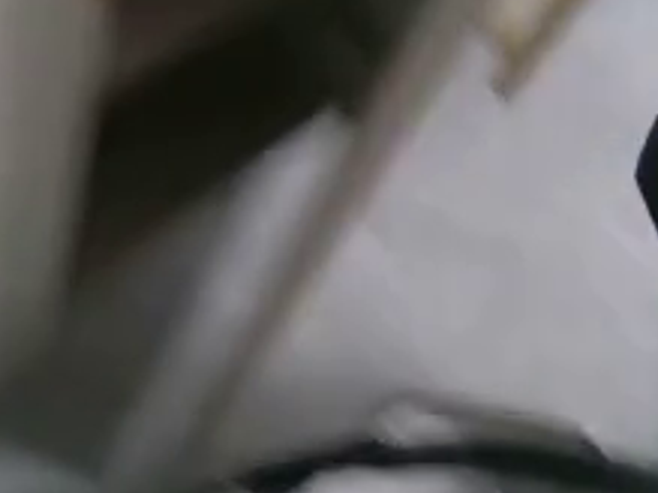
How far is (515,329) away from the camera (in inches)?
42.22

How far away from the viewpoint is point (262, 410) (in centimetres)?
91.4

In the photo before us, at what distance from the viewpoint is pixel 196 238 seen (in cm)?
95.6

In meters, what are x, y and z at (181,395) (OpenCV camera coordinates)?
(-0.137, 0.135, 0.886)

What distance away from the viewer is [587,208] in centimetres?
118.9

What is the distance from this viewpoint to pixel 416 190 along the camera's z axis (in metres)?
1.091

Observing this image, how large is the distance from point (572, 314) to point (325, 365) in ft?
1.026

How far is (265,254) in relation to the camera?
97.9 centimetres

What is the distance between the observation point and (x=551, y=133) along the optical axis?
121.2cm

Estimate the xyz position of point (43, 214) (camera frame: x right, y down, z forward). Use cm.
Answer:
(-17.1, -1.9, 56.7)

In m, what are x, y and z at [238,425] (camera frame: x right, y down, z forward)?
(-0.086, 0.162, 0.897)

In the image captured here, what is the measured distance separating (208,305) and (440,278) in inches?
10.35

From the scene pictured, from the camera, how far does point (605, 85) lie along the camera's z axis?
128.6 cm

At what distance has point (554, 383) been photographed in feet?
3.498

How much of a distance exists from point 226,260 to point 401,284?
0.190 m
